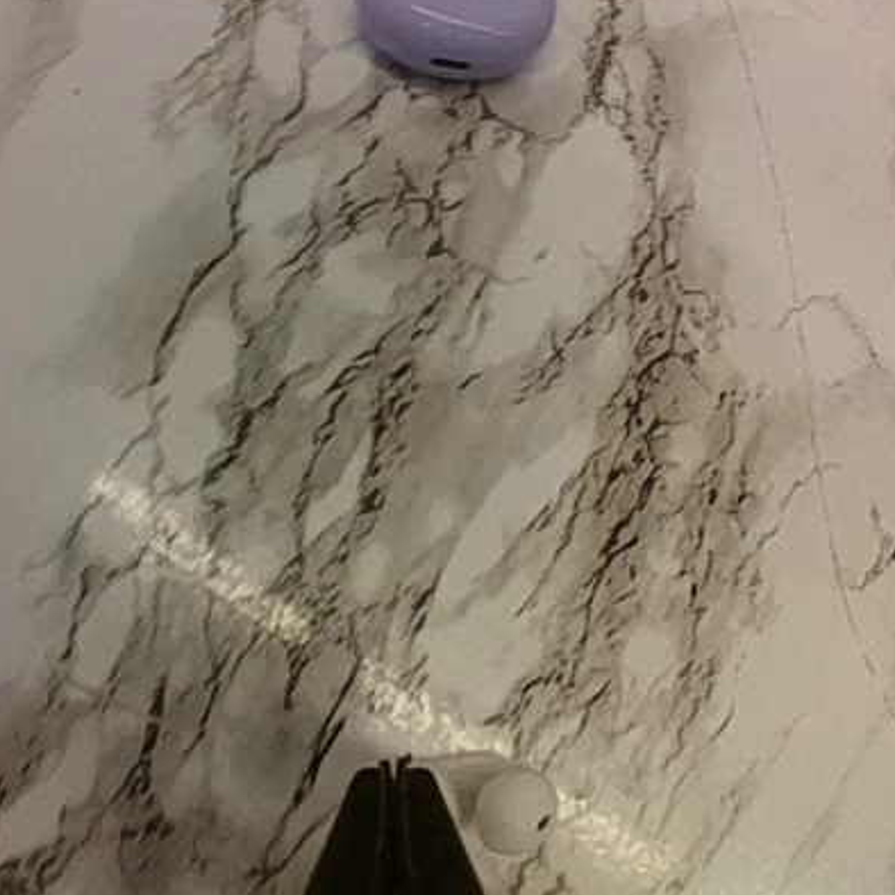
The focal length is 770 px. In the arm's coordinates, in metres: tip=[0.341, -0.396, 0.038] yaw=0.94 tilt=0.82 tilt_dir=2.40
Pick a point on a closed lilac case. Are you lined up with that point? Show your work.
Closed lilac case: pixel (457, 1)
Spot straight below the gripper: (377, 781)
Gap right in the image ≈ 0.017 m
Gap up in the image ≈ 0.157 m
Image right, in the arm's axes = (cos(yaw), sin(yaw)) = (cos(0.94), sin(0.94)) = (0.590, 0.808)
Image up, in the arm's axes = (-sin(yaw), cos(yaw)) = (-0.808, 0.590)
Move = gap right × image right + gap up × image up = 0.017 × (0.590, 0.808) + 0.157 × (-0.808, 0.590) = (-0.117, 0.106) m
New position = tip + move = (0.341, -0.396) + (-0.117, 0.106) = (0.224, -0.290) m
Length of the move = √((-0.117)² + 0.106²) = 0.158 m
Lined up (within 0.02 m)? 0.158 ≥ 0.02, so no
